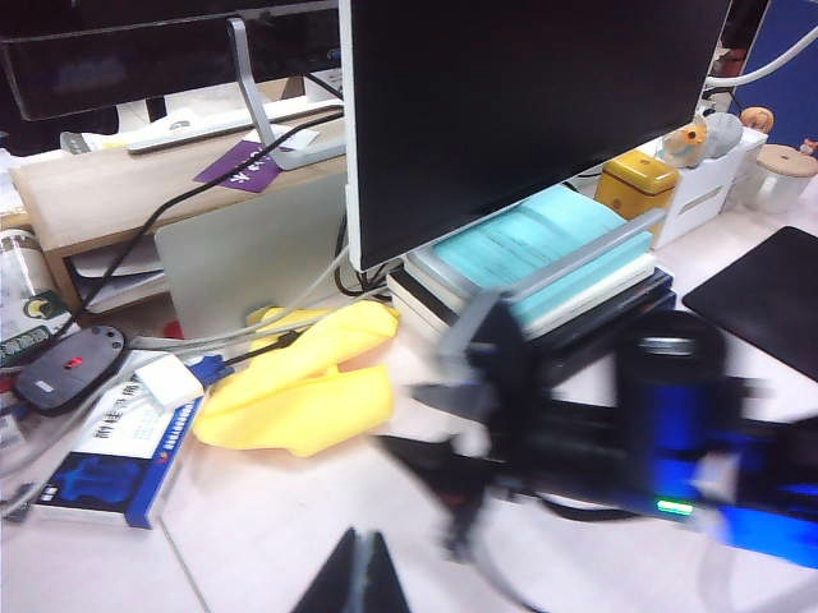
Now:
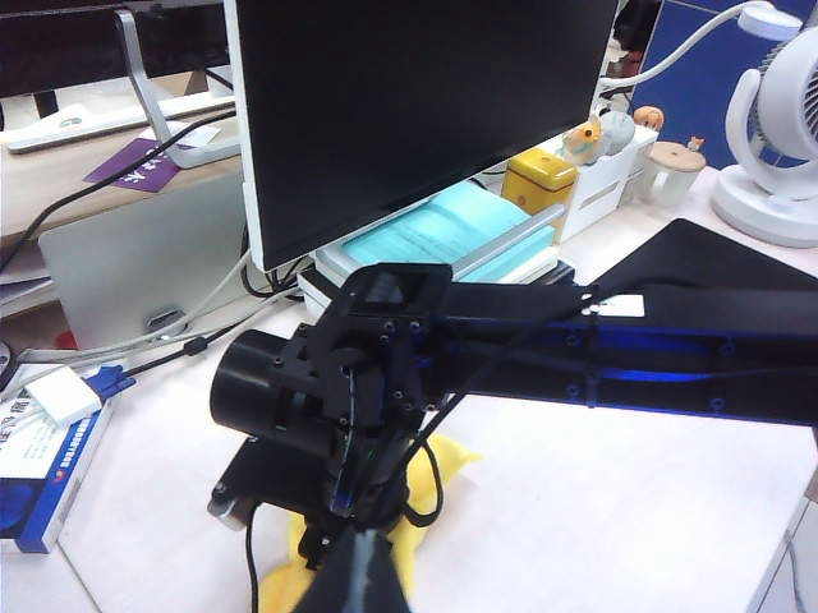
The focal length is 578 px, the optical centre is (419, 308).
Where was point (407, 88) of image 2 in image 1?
[508, 89]
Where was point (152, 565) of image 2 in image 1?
[245, 548]
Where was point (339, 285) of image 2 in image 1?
[427, 286]
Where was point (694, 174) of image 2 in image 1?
[807, 179]
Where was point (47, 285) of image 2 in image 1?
[159, 277]
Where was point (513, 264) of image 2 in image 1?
[606, 271]
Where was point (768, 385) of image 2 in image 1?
moved
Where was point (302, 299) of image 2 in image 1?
[389, 299]
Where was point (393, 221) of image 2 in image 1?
[483, 224]
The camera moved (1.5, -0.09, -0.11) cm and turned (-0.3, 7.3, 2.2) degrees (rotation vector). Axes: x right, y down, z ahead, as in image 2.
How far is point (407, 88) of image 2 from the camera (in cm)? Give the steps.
Same point in image 1: (508, 89)
Lens distortion: small
Corrected for the turn = (508, 89) rotated by (0.3, -7.3, -2.2) degrees = (425, 86)
Parallax in x = 425 - 407 = 18 px
Pixels from centre = 425 - 419 = 6 px
Depth = (focal length * move right - pixels from centre * move ahead) / parallax = (578 * 1.5 - 6 * (-0.11)) / 18 = (867 - (-0.66)) / 18 = 867.66 / 18 = 48.2 cm
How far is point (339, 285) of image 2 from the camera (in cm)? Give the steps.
Same point in image 1: (427, 286)
Lens distortion: small
Corrected for the turn = (427, 286) rotated by (0.3, -7.3, -2.2) degrees = (352, 284)
Parallax in x = 352 - 339 = 13 px
Pixels from centre = 352 - 419 = -67 px
Depth = (focal length * move right - pixels from centre * move ahead) / parallax = (578 * 1.5 - (-67) * (-0.11)) / 13 = (867 - 7.37) / 13 = 859.63 / 13 = 66.1 cm
